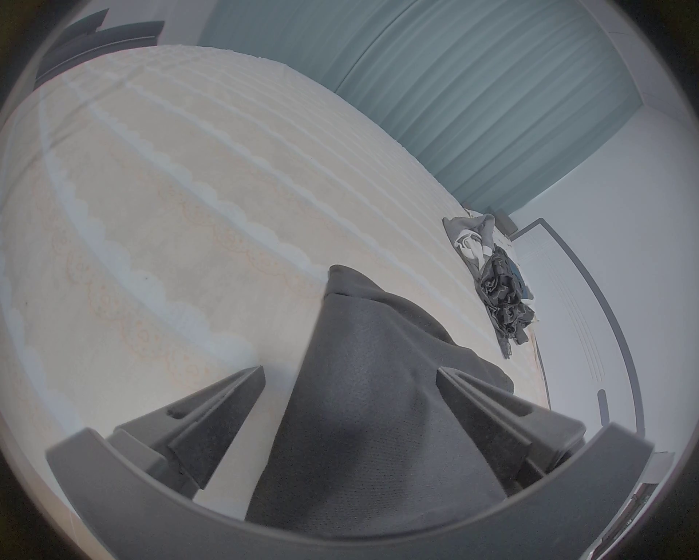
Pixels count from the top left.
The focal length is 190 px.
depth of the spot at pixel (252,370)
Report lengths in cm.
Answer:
roughly 7.8 centimeters
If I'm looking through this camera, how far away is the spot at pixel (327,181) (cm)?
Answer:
roughly 21.2 centimeters
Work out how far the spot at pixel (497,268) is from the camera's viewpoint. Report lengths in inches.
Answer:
roughly 14.2 inches
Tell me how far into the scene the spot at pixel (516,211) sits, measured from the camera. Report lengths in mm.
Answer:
roughly 1227 millimeters
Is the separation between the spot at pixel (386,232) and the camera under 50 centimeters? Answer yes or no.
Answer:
yes
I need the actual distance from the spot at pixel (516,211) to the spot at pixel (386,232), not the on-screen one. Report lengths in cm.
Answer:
roughly 179.7 centimeters
